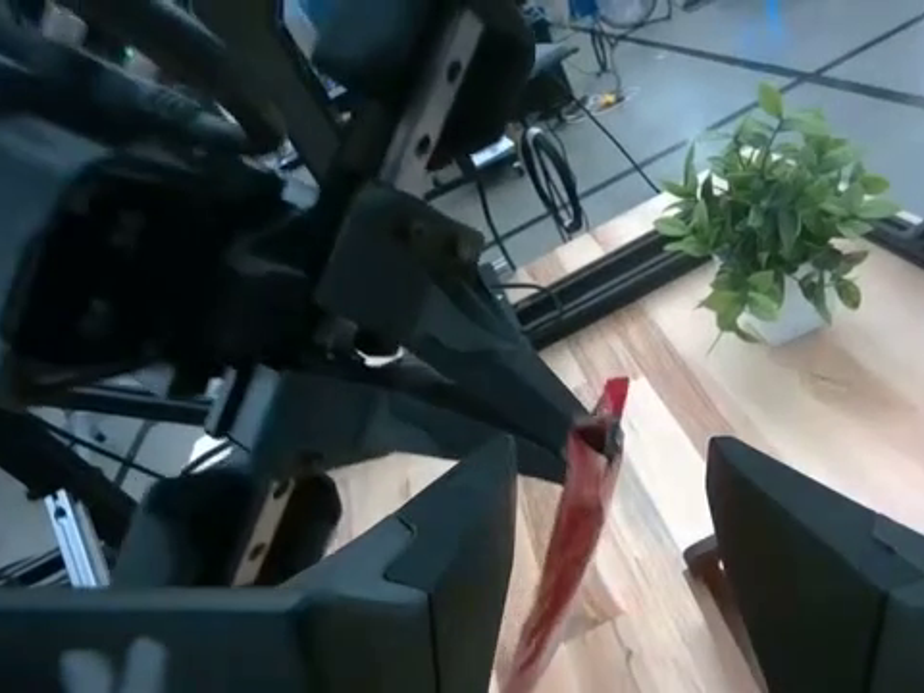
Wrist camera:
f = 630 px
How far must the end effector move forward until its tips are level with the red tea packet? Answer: I'd say 1.0 centimetres.
